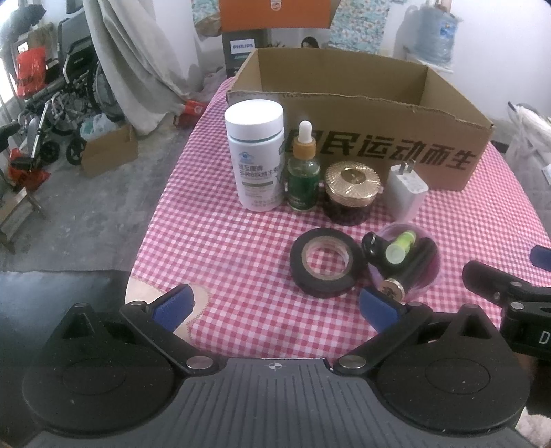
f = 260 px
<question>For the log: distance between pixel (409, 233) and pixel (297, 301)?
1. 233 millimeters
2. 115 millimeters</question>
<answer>2. 115 millimeters</answer>
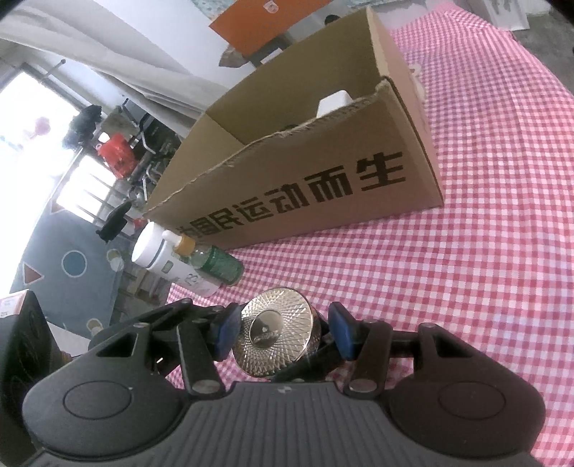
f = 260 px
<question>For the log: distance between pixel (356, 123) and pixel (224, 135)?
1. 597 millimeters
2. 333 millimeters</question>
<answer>2. 333 millimeters</answer>
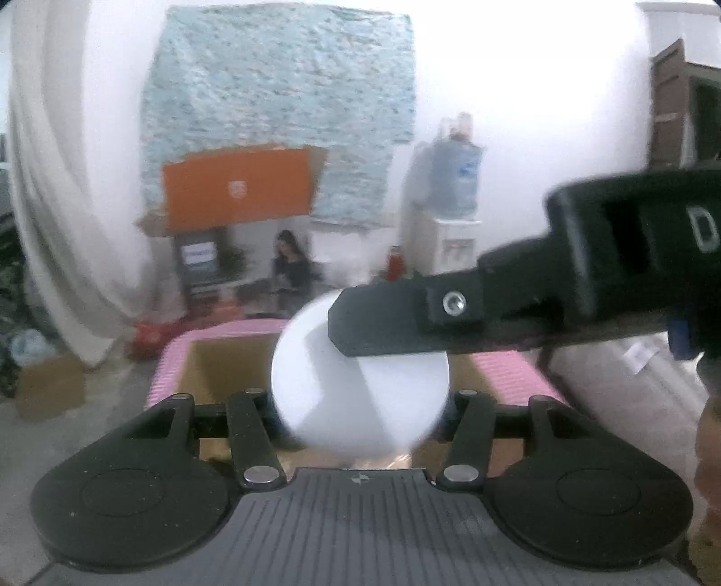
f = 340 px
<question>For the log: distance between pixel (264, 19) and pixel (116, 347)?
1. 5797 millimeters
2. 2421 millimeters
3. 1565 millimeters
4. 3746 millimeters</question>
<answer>3. 1565 millimeters</answer>
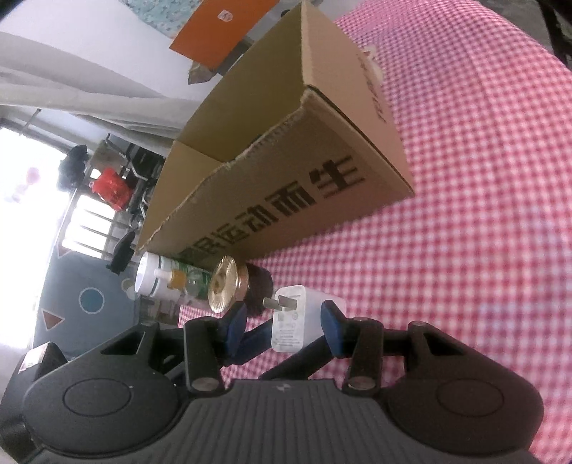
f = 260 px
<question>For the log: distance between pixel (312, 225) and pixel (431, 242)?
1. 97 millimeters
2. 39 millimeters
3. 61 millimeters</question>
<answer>1. 97 millimeters</answer>
